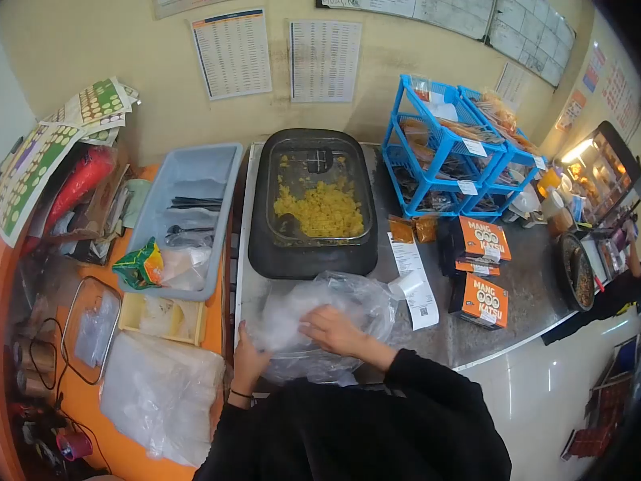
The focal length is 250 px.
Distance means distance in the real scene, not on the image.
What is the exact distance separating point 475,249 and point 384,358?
1.207 feet

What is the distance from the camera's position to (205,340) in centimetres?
50.7

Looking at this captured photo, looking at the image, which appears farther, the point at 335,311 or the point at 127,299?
the point at 127,299

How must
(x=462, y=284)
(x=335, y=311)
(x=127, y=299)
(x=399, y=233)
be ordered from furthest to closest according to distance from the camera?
(x=399, y=233), (x=462, y=284), (x=127, y=299), (x=335, y=311)

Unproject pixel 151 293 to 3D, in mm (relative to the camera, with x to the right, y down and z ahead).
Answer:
(-396, 128, 476)

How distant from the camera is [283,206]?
25.79 inches

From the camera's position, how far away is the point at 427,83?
0.56m

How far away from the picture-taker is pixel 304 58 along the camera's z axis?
599mm

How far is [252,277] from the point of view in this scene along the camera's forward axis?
58.9cm

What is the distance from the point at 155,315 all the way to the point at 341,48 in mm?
895

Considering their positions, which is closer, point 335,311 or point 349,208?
point 335,311

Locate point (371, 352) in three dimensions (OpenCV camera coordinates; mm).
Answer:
(88, 185, 379)

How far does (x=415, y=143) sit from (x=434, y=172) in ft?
0.50

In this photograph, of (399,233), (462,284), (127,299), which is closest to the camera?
(127,299)

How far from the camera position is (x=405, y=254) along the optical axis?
2.141 feet

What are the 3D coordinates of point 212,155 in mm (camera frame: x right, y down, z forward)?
(-335, -270, 696)

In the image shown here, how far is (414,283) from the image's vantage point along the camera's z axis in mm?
604

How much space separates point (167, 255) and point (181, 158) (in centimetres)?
33.6

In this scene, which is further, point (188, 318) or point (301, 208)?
point (301, 208)

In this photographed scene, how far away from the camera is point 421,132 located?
612 mm

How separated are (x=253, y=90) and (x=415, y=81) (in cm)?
49.6

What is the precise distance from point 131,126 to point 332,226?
81.9cm

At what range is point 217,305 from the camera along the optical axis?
556 mm
